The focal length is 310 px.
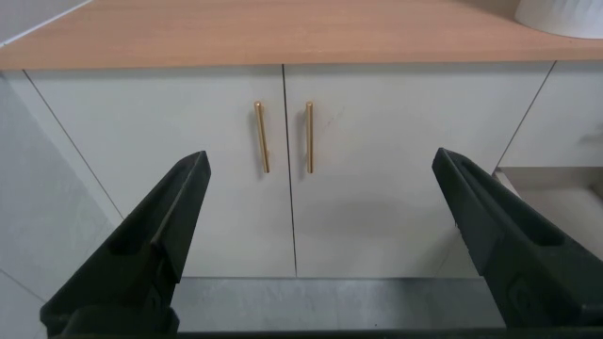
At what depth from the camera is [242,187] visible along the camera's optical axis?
66.9 cm

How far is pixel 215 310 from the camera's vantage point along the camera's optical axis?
100.6cm

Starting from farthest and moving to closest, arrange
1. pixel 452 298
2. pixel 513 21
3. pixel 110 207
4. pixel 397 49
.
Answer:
pixel 452 298, pixel 110 207, pixel 513 21, pixel 397 49

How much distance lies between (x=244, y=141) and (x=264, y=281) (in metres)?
0.66

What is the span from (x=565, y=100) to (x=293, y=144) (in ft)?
1.55

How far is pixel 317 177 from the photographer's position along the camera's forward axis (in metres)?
0.65

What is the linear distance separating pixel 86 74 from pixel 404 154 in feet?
1.84

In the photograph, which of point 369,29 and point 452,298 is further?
point 452,298

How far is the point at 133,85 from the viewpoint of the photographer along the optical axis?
0.49 metres

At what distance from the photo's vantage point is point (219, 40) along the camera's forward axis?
0.49 m

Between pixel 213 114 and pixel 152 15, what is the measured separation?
0.27 metres

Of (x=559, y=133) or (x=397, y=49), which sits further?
(x=559, y=133)

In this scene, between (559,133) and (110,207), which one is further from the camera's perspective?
(110,207)

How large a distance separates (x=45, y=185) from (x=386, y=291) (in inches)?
37.91

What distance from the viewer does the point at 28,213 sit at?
54.4 centimetres

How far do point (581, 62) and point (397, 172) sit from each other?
0.33 meters

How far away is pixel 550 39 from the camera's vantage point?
1.552ft

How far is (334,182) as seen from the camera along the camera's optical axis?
656mm

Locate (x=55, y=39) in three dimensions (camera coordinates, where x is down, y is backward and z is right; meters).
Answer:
(-0.227, -0.519, -0.410)

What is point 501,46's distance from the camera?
0.46m

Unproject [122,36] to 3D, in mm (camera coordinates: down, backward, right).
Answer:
(-233, -522, -298)

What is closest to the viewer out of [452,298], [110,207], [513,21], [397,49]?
[397,49]

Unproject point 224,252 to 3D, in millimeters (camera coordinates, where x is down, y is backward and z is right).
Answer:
(217, -854, -205)
